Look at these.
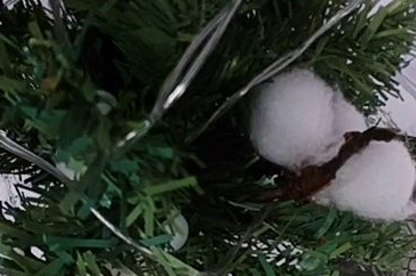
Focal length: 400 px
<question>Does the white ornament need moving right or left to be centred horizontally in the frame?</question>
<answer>left</answer>
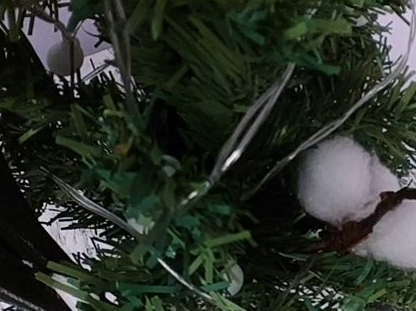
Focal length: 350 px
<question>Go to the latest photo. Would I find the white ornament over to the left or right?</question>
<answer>right</answer>
